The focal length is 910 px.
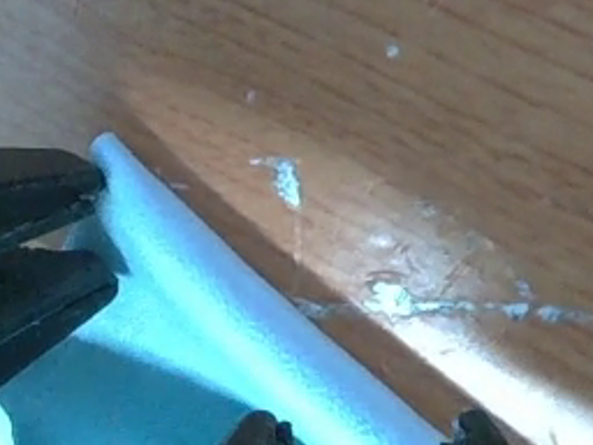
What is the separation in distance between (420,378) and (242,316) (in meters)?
0.026

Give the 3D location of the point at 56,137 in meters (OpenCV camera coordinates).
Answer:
(-0.038, -0.014, 0.146)

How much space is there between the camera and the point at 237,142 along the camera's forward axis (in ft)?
0.419

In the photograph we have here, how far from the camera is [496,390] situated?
11.5 centimetres

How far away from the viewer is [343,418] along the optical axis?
0.122 metres

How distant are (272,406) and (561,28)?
0.065m

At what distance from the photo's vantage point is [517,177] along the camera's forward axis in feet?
0.352

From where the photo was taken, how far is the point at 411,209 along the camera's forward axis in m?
0.116

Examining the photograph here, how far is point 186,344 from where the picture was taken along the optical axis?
137 mm

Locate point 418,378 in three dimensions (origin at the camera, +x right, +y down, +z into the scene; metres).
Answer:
(0.016, 0.020, 0.121)

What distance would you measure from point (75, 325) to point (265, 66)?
0.047 m

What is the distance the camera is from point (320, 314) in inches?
4.99

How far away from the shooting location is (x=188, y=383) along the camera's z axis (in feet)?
0.456

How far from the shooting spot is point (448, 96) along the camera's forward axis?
110 mm

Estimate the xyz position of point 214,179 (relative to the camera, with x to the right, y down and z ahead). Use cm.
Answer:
(-1.2, -0.6, 13.1)
